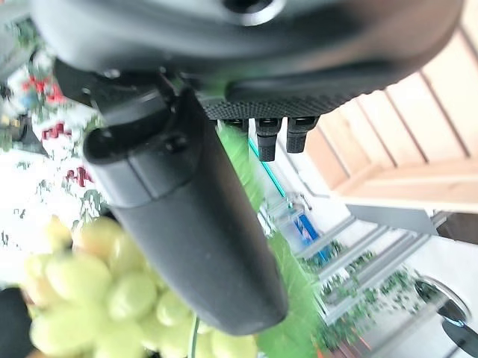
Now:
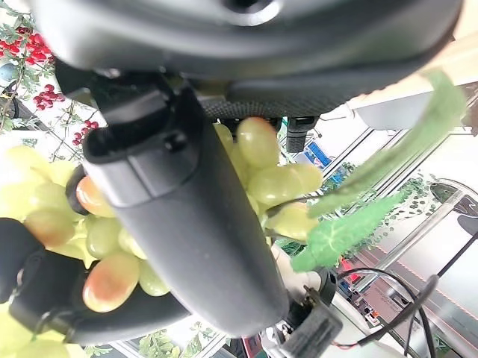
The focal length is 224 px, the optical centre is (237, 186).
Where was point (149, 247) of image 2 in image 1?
on the gripper
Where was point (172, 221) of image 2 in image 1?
moved
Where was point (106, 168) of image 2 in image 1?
on the gripper
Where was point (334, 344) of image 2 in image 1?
out of view
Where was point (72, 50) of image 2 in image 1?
on the gripper
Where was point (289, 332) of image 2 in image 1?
out of view
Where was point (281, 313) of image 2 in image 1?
on the gripper
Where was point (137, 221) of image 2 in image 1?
on the gripper
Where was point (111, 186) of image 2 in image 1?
on the gripper
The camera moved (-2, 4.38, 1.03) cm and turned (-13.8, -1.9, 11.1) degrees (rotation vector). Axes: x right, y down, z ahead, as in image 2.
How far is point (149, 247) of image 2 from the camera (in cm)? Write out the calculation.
In image 1: it moves with the camera, so can't triangulate
Depth ≈ 7.2 cm
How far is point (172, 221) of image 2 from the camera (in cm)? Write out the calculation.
In image 1: it moved, so can't triangulate
Depth ≈ 6.5 cm
